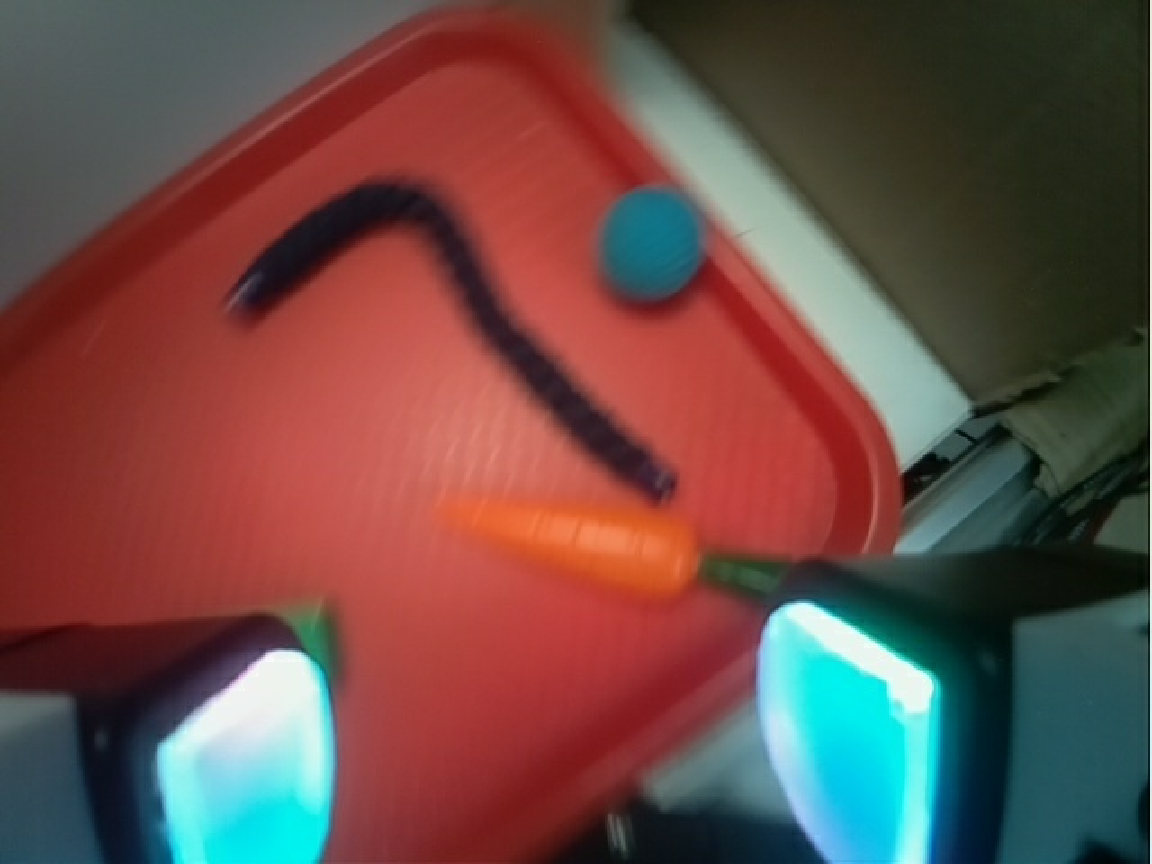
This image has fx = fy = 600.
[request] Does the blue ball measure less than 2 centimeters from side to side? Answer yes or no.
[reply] No.
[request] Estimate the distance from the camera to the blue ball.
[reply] 21.4 centimeters.
